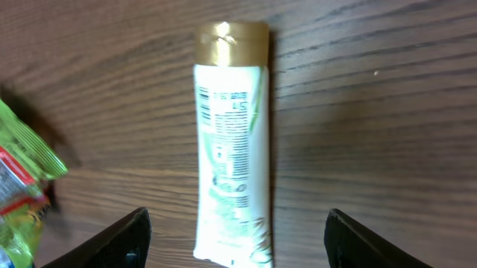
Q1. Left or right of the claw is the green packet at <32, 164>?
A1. Left

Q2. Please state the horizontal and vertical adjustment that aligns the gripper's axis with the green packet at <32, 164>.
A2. 8.1 in to the left, 2.3 in down

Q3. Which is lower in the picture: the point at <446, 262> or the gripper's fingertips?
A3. The point at <446, 262>

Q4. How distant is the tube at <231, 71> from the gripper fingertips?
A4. 3.5 in

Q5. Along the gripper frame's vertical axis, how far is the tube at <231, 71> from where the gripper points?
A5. 1.7 in up

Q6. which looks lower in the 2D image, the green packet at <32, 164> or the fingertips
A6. The fingertips

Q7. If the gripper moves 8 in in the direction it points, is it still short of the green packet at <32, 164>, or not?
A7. No

